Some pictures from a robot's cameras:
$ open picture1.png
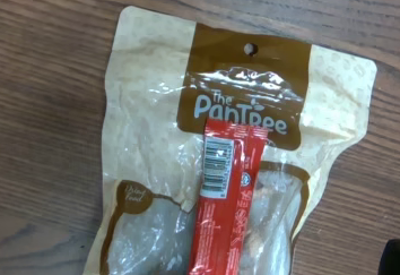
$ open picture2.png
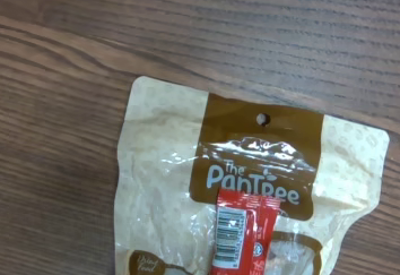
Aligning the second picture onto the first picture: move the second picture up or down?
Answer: up
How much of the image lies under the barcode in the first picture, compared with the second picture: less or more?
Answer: more
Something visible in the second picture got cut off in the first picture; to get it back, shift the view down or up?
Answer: up
